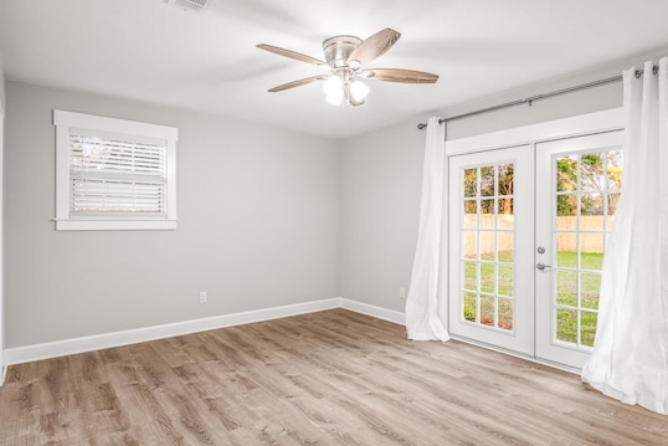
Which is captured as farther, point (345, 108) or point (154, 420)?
point (345, 108)

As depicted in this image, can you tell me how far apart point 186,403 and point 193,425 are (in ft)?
1.11

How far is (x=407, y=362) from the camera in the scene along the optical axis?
367 centimetres

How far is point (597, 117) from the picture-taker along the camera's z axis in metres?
3.32

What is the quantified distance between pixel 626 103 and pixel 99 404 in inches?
177

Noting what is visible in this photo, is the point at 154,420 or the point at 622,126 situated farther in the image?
the point at 622,126

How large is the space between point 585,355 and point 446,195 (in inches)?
79.1

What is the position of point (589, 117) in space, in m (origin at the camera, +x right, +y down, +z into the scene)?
(2.14, -0.88, 3.37)

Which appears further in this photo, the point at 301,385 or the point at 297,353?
the point at 297,353

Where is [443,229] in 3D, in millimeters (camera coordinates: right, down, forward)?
(1232, 71, 4458)

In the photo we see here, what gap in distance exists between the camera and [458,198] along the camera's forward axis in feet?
14.6

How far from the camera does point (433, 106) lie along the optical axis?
14.3ft

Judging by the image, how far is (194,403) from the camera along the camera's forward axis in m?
2.78

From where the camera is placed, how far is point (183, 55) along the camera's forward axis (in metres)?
3.01

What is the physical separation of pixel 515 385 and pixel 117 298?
3844mm

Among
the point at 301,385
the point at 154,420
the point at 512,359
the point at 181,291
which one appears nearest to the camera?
the point at 154,420

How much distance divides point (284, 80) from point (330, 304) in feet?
11.2

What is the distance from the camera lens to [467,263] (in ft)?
14.4

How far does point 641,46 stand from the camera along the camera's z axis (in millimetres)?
2901

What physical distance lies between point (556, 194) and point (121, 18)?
372cm

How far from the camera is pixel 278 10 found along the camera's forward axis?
2399 mm

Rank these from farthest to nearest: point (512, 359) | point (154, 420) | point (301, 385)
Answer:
1. point (512, 359)
2. point (301, 385)
3. point (154, 420)

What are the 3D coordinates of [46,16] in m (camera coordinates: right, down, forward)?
(-1.79, -1.28, 2.44)
